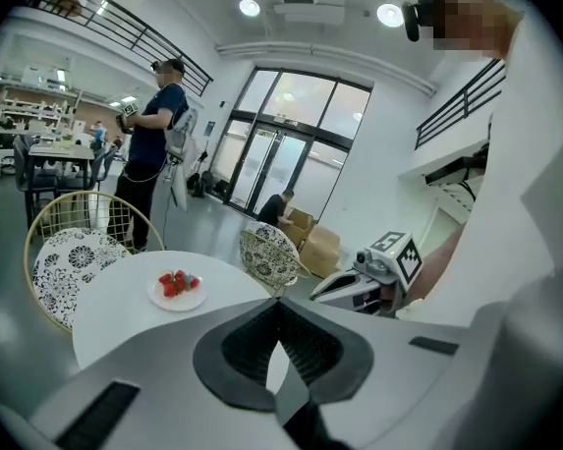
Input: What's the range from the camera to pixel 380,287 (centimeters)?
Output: 18.6cm
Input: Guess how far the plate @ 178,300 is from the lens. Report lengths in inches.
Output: 11.1in
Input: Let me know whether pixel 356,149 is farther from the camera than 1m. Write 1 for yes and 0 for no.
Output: 1
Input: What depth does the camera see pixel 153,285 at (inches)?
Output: 10.8in
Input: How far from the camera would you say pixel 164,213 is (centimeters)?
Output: 219.4cm
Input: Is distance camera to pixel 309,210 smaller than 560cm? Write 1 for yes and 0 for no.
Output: 1
